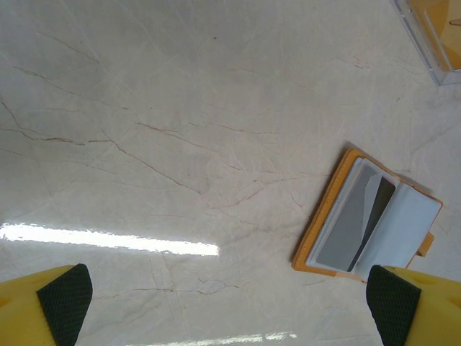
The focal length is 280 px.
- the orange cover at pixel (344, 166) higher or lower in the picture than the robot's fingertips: higher
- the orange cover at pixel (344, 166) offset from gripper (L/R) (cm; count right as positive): +8.9
